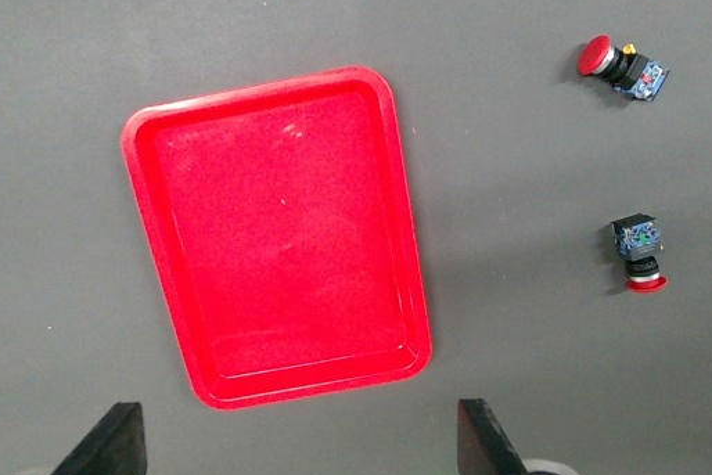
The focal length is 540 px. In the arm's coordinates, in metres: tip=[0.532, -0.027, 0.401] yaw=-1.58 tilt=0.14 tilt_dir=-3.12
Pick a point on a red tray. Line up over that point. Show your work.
Red tray: pixel (272, 195)
Where the gripper would land: (325, 203)
Error right in the image ≈ -0.055 m
Error up in the image ≈ 0.009 m
Image right, in the arm's axes = (cos(yaw), sin(yaw)) = (cos(-1.58), sin(-1.58)) = (-0.009, -1.000)
Image up, in the arm's axes = (-sin(yaw), cos(yaw)) = (1.000, -0.009)
Move = error right × image right + error up × image up = -0.055 × (-0.009, -1.000) + 0.009 × (1.000, -0.009) = (0.009, 0.055) m
New position = tip + move = (0.532, -0.027) + (0.009, 0.055) = (0.541, 0.028) m
Distance to move = √(0.009² + 0.055²) = 0.056 m
Lined up already (within 0.02 m)? 0.056 ≥ 0.02, so no
